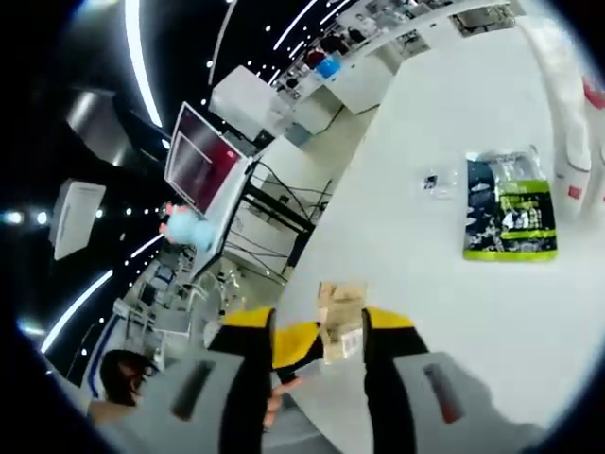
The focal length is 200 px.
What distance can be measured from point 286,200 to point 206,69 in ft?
10.998

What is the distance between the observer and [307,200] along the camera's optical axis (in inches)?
79.51

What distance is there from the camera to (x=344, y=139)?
8.365 feet

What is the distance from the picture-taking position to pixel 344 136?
2623 mm

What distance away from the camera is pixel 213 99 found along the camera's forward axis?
3468 mm

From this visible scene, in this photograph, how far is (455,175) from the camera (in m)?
0.221

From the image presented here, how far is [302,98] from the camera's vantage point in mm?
2922

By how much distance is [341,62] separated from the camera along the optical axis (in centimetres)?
246.8

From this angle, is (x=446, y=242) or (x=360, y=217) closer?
(x=446, y=242)

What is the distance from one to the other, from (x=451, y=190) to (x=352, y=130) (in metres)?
2.614

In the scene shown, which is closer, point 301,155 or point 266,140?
point 301,155

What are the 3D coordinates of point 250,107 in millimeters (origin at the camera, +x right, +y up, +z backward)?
(-1424, 2450, -3579)

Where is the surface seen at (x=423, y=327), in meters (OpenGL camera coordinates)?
(0.111, -0.110, -0.161)

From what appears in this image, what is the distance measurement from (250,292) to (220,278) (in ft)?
2.106

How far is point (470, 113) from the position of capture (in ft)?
0.770

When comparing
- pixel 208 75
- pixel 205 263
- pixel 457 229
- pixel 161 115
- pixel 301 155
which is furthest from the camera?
pixel 208 75

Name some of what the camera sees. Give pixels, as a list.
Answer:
- green-and-black sachet [509,210]

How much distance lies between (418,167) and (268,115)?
14.114 ft
